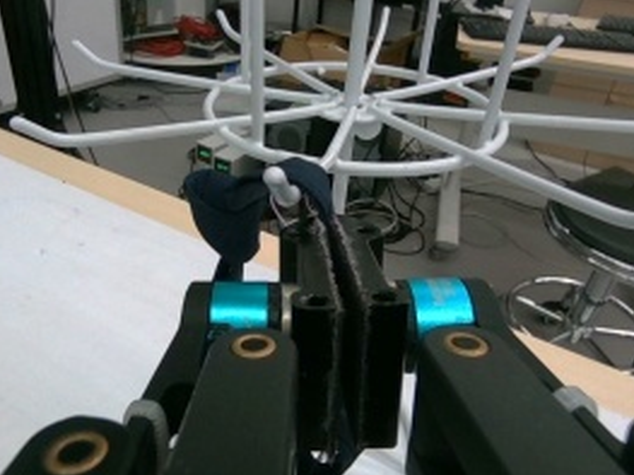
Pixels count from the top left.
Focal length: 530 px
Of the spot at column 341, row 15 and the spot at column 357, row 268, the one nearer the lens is the spot at column 357, row 268.
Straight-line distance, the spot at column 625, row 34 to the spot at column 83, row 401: 1.609 metres.
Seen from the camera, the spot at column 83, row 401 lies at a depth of 0.303 metres.
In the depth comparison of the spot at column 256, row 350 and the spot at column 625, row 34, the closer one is the spot at column 256, row 350.
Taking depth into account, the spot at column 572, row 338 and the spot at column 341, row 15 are 2.324 metres apart.
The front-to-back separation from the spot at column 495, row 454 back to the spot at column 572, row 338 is 1.242 metres.
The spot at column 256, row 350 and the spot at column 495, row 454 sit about 0.032 metres from each other.
